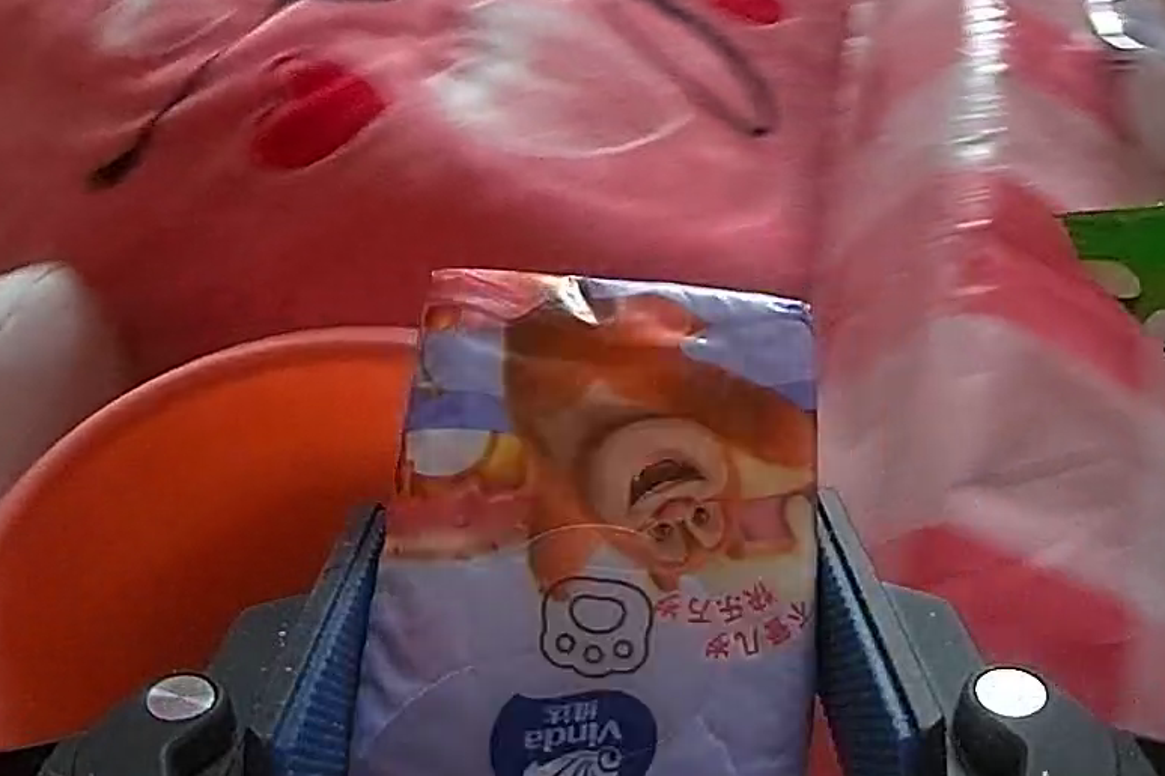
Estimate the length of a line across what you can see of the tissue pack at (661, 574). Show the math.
Actual size: about 4.9 cm
Edges: (386, 547), (811, 590)
Size in the image = sqrt((811 - 386)^2 + (590 - 547)^2) = 427 px
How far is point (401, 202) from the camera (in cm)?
30.5
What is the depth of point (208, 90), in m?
0.32
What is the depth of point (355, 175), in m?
0.31
